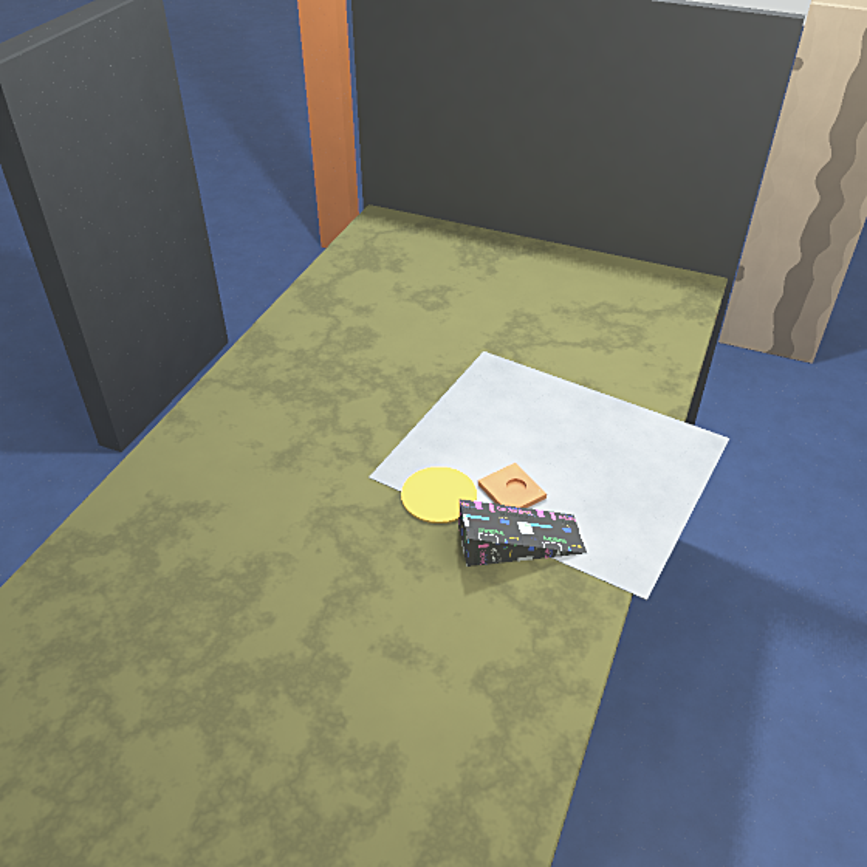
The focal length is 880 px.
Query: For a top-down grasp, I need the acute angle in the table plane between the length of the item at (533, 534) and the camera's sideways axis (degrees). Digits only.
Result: 8
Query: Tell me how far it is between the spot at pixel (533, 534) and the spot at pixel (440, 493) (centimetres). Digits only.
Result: 15
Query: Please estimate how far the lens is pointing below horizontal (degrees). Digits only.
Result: 43
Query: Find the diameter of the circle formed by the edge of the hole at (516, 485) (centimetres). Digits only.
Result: 3
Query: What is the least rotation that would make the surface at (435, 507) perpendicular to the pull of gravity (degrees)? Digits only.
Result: 0
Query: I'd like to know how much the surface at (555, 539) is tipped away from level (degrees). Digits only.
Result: 19
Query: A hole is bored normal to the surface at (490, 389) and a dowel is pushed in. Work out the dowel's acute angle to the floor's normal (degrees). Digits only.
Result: 0
